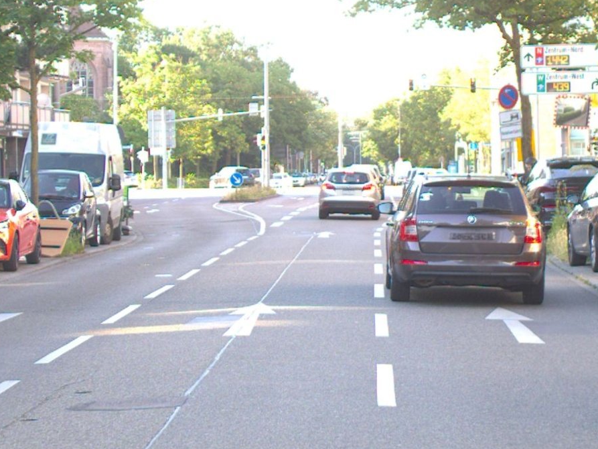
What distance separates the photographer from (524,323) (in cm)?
2292

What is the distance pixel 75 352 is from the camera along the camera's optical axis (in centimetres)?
1961

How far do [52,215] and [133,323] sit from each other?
14.9 meters

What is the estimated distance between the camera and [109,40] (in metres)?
42.1

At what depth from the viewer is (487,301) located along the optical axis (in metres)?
26.4

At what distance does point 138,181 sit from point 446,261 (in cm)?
2540

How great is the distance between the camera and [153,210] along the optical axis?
5966 cm

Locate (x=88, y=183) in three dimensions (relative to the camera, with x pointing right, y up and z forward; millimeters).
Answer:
(-4329, 836, 46963)

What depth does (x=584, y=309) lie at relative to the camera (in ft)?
83.8

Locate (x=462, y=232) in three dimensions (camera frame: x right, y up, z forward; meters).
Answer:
(1.75, -0.08, 24.65)

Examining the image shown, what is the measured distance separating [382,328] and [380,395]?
620cm

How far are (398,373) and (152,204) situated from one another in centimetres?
4289

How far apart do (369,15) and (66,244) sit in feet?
55.0

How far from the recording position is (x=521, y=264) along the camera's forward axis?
80.6ft

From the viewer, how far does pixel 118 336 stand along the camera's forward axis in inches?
836

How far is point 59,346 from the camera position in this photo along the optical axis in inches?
813

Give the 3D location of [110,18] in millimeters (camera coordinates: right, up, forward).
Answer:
(-3442, 3741, 41797)

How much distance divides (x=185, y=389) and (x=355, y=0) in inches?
1541
